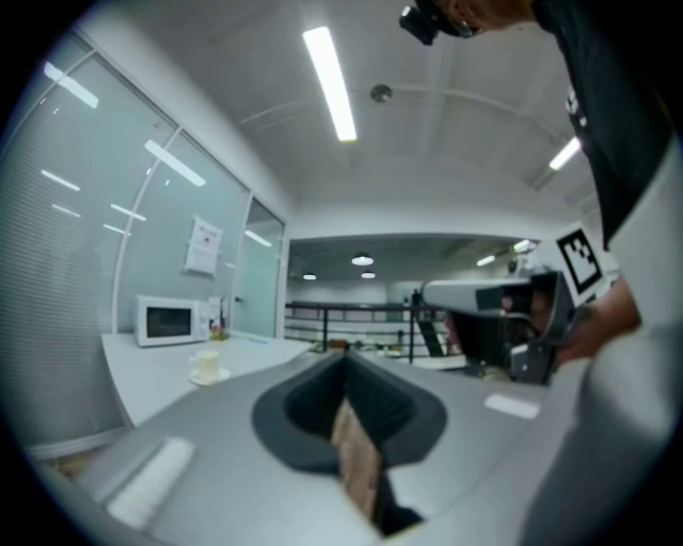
Query: From where the camera sits, does the point at <248, 156> lie nearer than the point at <377, 145>?
Result: Yes.
Query: How far apart, point to point, are the point at <308, 301> and the point at <248, 156>? No need to be exact.
Result: Approx. 20 ft.
Query: what is distance of the point at <232, 342> to the camera
No need to be exact.
Result: Approx. 3 ft.
Query: The point at <400, 269> — depth? No need to be exact.
Result: Approx. 22 ft.
Query: How far off is the point at <304, 154> from the point at <417, 167>? No need to be exact.
Result: Approx. 7 ft.
Query: What depth would a depth sensor at the camera report for the point at <417, 167>? No need to be exact.
Result: Approx. 8 ft.
Query: Estimate the camera's range to the point at <308, 301>. No need to be exact.
Result: Approx. 23 ft.
Query: please estimate depth for the point at <304, 154>
No need to be exact.
Result: Approx. 8 ft.
